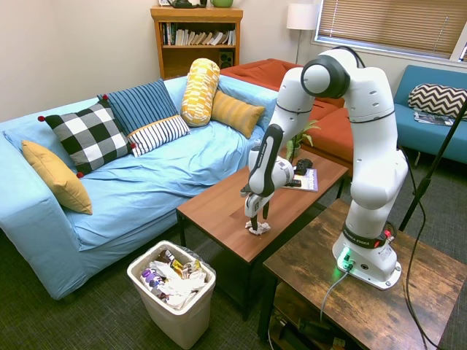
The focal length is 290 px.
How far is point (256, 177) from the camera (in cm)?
95.9
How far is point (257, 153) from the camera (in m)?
1.037
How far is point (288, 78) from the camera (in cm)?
83.1
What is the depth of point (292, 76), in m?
0.822
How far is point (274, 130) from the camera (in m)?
0.878
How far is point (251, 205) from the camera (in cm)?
107.9
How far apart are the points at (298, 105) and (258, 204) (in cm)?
43.4
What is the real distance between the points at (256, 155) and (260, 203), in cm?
21.0
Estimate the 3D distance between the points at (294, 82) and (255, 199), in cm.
45.1
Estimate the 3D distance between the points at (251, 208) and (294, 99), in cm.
43.3
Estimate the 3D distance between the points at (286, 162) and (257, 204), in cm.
20.5
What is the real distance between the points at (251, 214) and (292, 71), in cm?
52.6
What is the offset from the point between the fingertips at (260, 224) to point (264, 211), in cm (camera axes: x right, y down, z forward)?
2.0, -5.4, 1.0
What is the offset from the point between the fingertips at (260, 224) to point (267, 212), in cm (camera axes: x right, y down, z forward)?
3.2, -4.8, 1.1
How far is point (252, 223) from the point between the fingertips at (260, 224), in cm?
6.6
